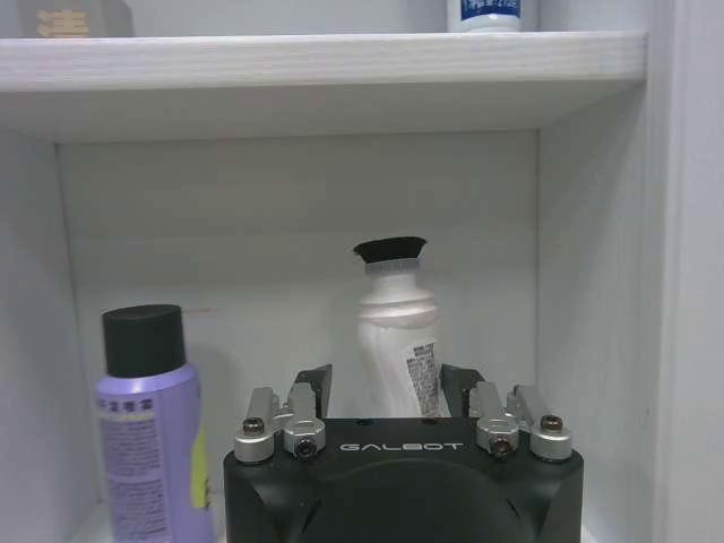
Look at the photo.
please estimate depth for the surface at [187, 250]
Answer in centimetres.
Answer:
25 cm.
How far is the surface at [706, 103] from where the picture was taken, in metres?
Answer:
0.15 m.
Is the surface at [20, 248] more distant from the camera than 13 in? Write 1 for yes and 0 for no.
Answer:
0
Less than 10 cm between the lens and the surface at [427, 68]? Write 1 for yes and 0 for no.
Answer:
0
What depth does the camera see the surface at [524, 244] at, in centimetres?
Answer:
25 cm.
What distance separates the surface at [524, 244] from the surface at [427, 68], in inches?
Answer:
5 in.
